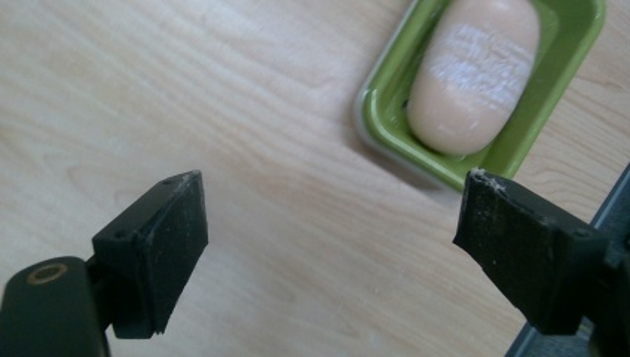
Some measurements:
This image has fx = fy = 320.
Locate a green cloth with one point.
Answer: not visible
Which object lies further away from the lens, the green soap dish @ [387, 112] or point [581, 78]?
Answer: point [581, 78]
